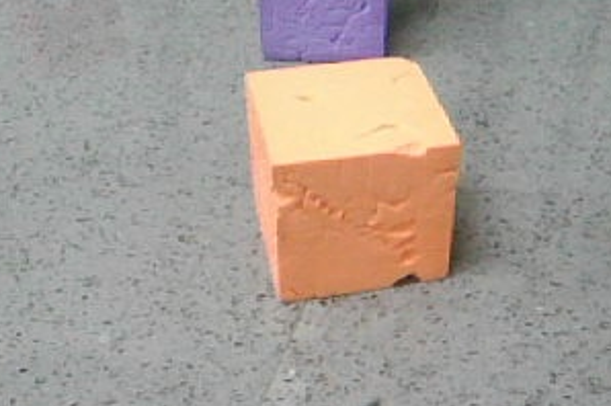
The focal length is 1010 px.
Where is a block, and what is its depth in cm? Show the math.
Position in the image: (353, 138)
Edge pixels: (345, 63), (371, 287)
Span in pixels = √((371 - 345)² + (287 - 63)²) = 226 px
Real span ≈ 8.0 cm
Distance from the camera = focal length · real span / span in pixels = 1010 · 8.0 / 226 = 35.8 cm
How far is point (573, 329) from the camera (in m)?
0.345
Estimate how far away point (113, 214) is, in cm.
39.8
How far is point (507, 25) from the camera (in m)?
0.509
